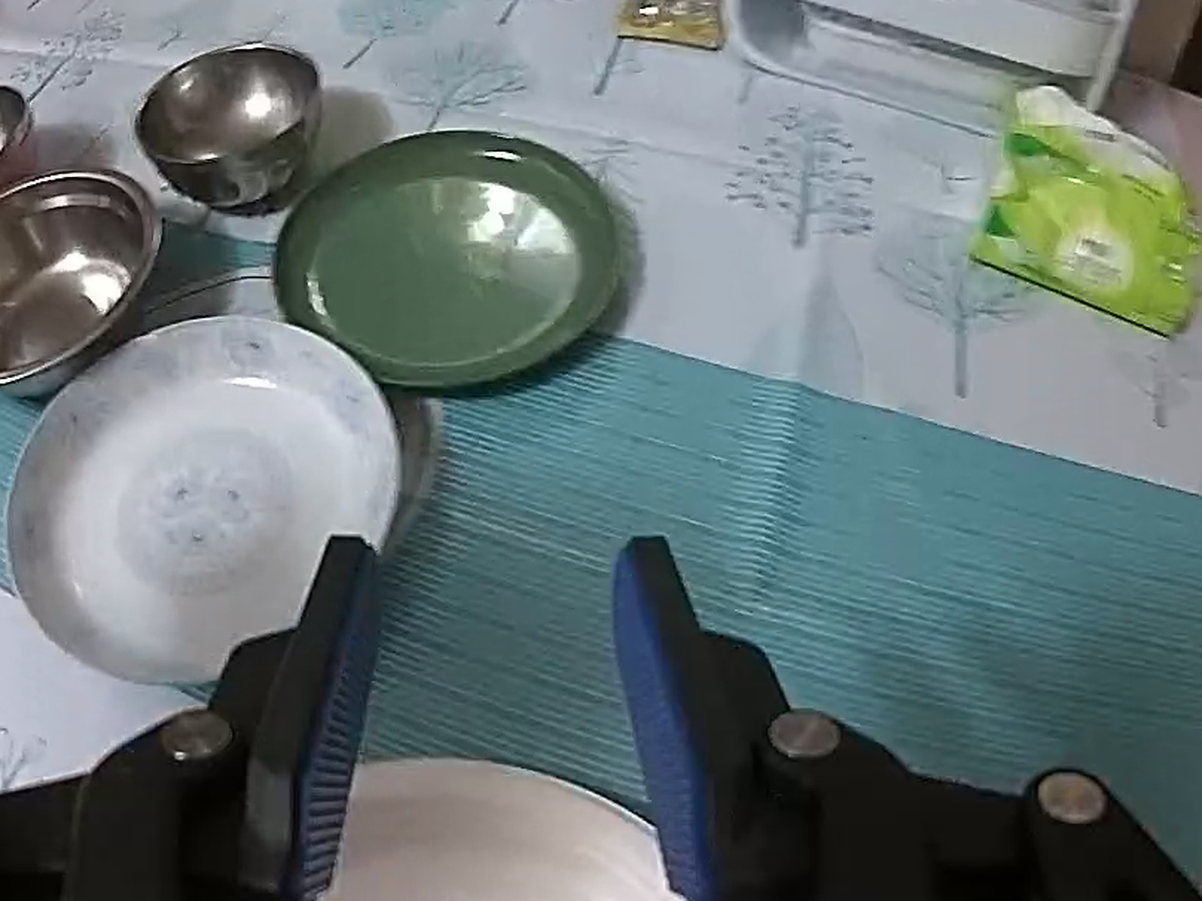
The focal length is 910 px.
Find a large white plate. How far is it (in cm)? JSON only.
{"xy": [180, 485], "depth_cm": 39.0}
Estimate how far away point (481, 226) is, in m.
0.474
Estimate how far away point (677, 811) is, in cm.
7.7
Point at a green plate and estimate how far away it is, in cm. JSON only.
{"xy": [454, 257], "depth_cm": 46.2}
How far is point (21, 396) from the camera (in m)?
0.429
